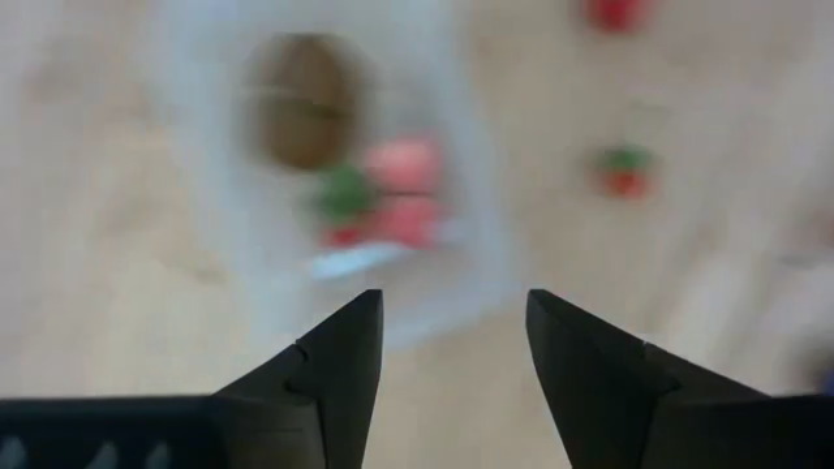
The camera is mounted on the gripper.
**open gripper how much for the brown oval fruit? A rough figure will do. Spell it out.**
Four centimetres.

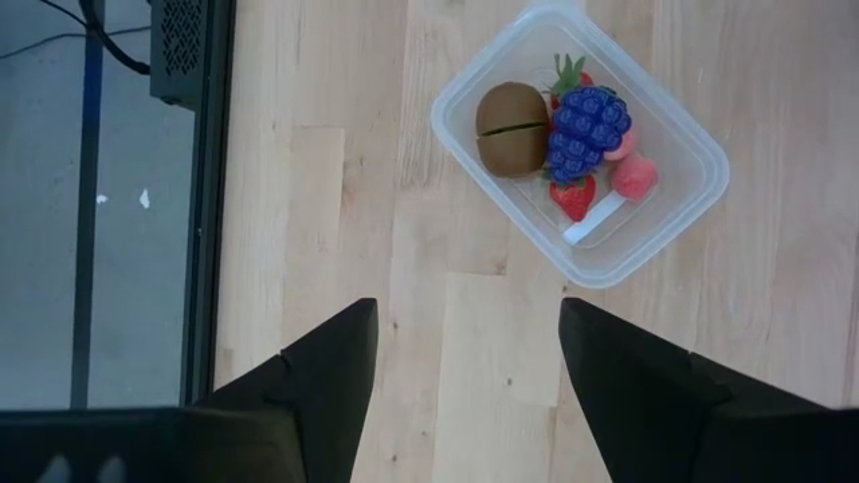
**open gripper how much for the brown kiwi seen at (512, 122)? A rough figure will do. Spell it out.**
Five centimetres.

